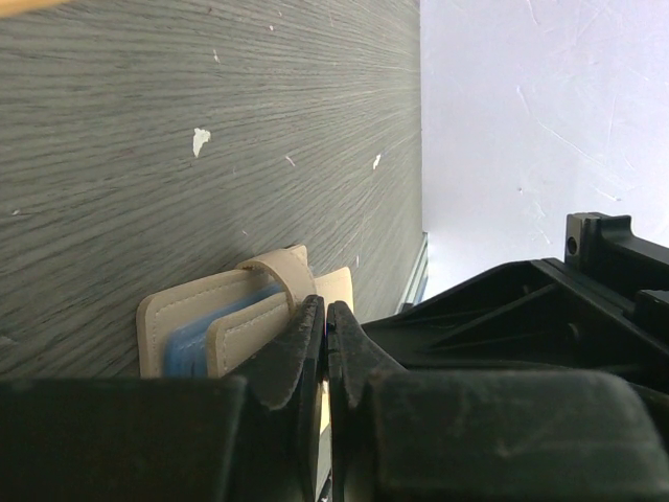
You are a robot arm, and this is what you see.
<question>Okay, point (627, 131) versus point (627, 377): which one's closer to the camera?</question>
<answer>point (627, 377)</answer>
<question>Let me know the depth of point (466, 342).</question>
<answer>14.3 cm</answer>
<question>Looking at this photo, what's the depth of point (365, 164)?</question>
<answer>31.7 cm</answer>
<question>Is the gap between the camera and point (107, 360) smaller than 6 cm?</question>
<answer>no</answer>
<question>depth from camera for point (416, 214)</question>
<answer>57.2 cm</answer>
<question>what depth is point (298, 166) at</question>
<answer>19.9 cm</answer>
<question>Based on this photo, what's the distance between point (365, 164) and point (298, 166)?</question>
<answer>12.6 cm</answer>
